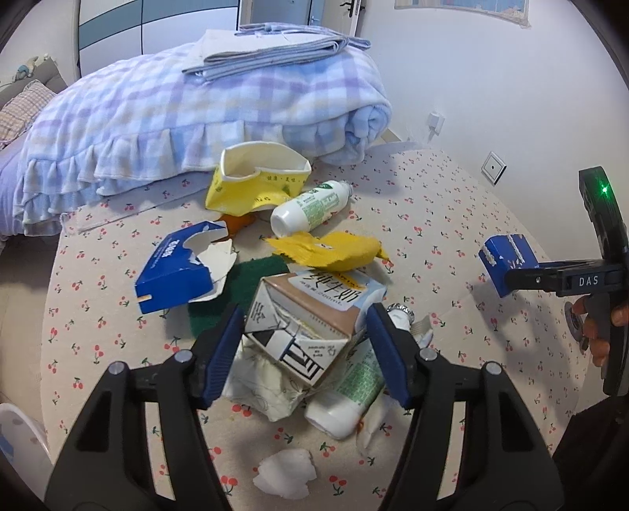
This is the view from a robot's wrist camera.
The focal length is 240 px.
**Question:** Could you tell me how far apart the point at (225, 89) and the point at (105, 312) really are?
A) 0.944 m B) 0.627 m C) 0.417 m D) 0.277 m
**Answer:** D) 0.277 m

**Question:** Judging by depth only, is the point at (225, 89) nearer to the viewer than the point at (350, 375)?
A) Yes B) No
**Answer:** B) No

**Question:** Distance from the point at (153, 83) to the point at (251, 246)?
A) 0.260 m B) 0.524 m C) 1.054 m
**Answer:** A) 0.260 m

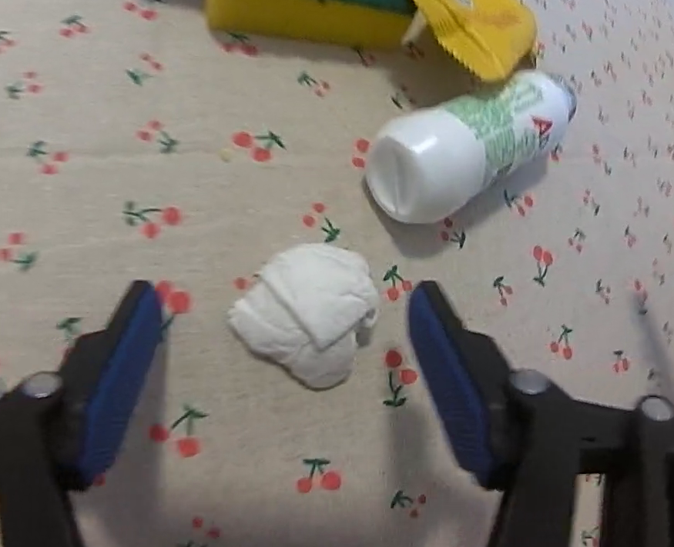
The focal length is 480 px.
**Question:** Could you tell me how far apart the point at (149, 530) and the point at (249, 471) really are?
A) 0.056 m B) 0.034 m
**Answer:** B) 0.034 m

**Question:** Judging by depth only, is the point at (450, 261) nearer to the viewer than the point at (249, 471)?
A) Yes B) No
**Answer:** B) No

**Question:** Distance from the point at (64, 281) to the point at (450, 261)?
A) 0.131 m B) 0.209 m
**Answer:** A) 0.131 m

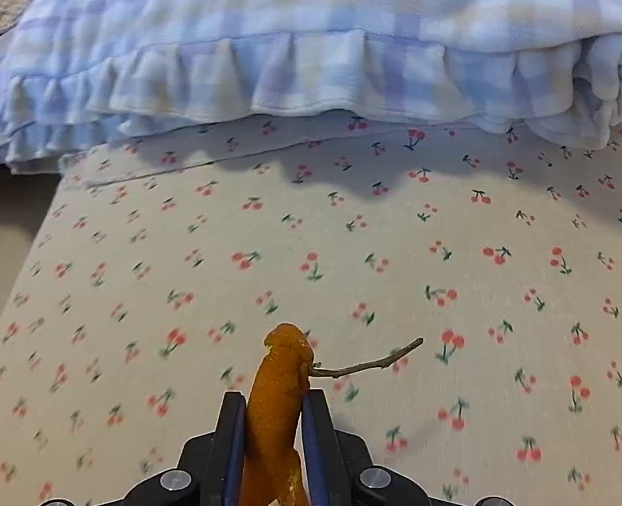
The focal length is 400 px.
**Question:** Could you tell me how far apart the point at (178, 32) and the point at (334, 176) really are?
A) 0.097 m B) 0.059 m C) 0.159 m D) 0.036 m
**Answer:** C) 0.159 m

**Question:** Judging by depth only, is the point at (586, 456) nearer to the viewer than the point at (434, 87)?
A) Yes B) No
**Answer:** A) Yes

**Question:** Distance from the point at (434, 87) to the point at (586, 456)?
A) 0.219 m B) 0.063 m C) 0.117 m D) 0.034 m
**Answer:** A) 0.219 m

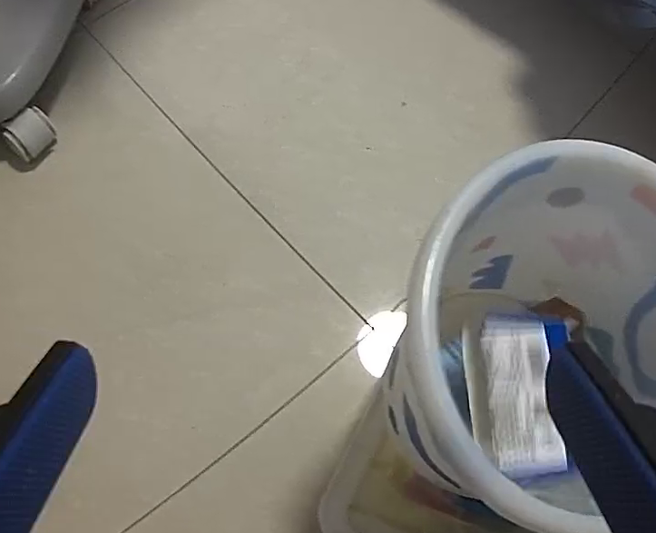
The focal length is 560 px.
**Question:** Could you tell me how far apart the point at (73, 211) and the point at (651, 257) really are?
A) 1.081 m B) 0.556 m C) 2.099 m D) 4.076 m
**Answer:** B) 0.556 m

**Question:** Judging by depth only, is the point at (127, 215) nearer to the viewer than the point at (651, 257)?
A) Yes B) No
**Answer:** B) No

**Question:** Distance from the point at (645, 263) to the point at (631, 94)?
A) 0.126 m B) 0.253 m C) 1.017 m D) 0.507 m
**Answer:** D) 0.507 m

